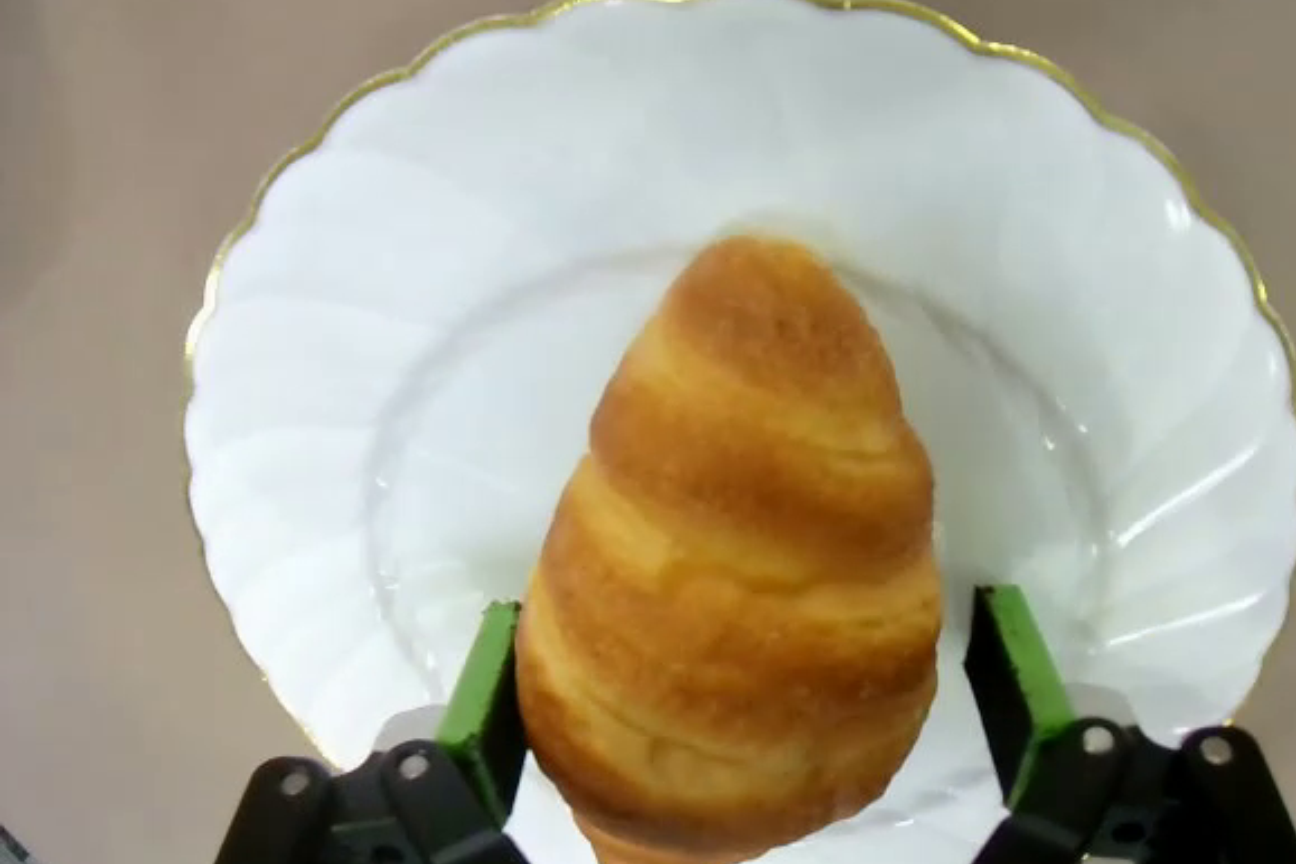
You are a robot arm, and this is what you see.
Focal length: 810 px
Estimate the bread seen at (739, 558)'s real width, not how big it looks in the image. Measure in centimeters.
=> ~5.9 centimeters
